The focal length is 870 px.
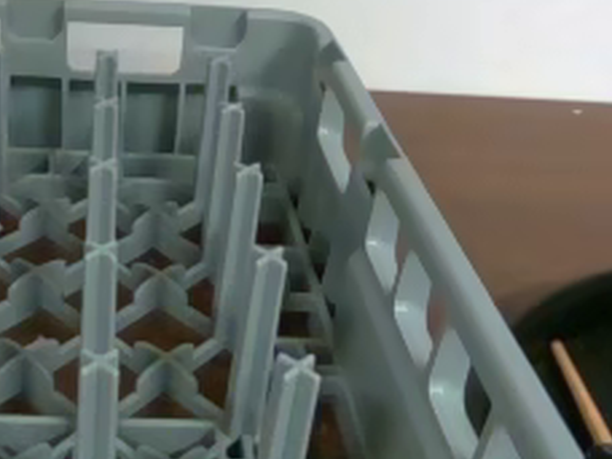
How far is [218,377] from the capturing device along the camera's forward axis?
351 mm

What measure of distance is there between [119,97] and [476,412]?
10.62 inches

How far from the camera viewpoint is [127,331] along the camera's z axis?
1.199ft

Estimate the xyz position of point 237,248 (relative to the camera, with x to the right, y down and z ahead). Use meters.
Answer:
(-0.028, 0.007, 0.339)

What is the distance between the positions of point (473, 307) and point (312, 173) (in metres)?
0.193

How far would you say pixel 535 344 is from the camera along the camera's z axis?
1.324 feet

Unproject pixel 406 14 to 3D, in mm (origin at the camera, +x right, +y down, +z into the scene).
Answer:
(68, -151, 628)

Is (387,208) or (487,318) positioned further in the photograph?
(387,208)

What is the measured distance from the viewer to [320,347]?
366 millimetres

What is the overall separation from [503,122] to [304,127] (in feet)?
0.727

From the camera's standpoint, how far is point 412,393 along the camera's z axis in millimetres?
292

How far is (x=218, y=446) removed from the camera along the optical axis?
0.310 metres

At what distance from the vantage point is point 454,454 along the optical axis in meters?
0.261

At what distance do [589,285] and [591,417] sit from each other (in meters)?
0.079

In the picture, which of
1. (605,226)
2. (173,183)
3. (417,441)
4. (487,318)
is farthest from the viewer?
(605,226)

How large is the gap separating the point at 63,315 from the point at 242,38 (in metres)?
0.181

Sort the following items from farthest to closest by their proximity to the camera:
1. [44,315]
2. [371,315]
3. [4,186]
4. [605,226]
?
1. [605,226]
2. [4,186]
3. [44,315]
4. [371,315]

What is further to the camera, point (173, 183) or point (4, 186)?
point (173, 183)

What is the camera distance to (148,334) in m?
0.367

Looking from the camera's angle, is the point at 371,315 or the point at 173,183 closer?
the point at 371,315

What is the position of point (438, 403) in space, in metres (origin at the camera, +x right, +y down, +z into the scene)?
(0.038, 0.052, 0.276)

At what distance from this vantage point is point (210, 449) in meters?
0.308

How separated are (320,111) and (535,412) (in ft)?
0.748
